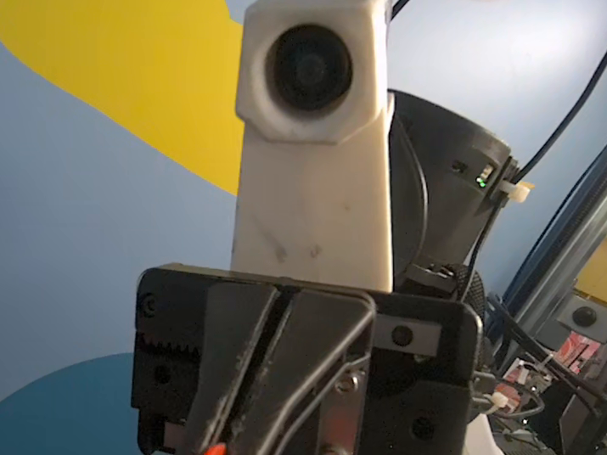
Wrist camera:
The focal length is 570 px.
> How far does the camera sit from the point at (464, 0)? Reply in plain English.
In this image, the depth of the point at (464, 0) is roughly 68.9 cm.
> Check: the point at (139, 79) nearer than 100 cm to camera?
yes
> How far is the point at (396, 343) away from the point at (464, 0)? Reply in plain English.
The real-world distance between the point at (396, 343) and the point at (464, 0) is approximately 59.2 cm.
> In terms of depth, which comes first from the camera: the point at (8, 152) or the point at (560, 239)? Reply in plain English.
Of the point at (8, 152) and the point at (560, 239), nearest the camera position is the point at (8, 152).
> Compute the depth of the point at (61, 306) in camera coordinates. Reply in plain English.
The camera sees the point at (61, 306) at a depth of 62.3 cm.
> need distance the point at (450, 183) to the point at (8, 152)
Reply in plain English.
In the real scene, the point at (450, 183) and the point at (8, 152) are separated by 50.0 cm, point to point.
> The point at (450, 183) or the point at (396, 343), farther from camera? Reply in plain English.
Out of the point at (450, 183) and the point at (396, 343), the one further from the camera is the point at (450, 183).
